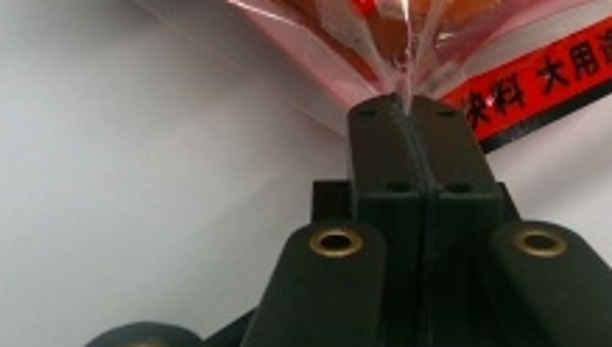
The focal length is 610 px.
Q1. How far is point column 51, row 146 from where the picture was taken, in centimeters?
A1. around 14.8cm

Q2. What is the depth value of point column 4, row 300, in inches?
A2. around 5.1in

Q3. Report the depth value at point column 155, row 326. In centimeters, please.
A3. around 6.7cm

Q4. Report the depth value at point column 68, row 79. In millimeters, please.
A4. around 158mm

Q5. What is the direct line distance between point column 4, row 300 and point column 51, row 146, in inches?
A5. around 1.5in

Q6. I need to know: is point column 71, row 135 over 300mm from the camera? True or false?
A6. false

